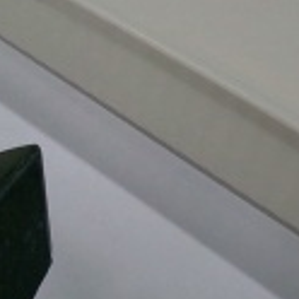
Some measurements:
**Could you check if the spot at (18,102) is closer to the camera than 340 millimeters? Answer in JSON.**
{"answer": true}

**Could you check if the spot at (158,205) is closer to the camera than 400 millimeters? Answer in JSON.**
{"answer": true}

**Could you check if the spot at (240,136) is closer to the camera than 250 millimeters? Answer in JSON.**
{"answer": true}

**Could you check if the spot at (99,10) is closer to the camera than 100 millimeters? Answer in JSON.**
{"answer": false}

